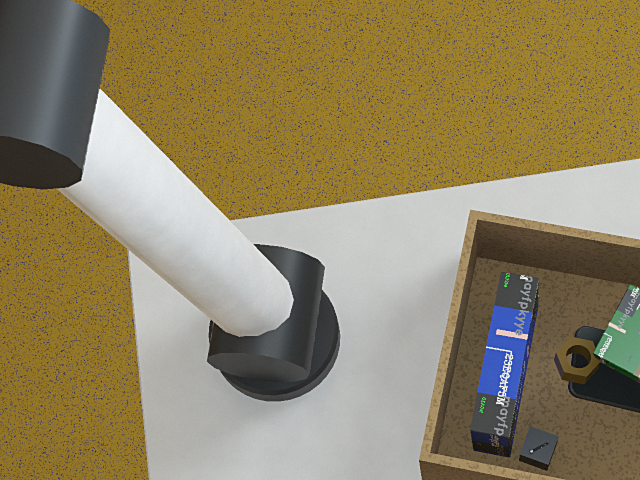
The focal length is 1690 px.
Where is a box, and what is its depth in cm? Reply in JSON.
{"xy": [505, 364], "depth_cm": 166.4}
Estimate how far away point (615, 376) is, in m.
1.68
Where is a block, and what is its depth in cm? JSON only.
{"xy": [540, 454], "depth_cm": 169.2}
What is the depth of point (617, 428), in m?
1.73
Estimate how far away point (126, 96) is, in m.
2.72
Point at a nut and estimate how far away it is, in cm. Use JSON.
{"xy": [571, 371], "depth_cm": 164.3}
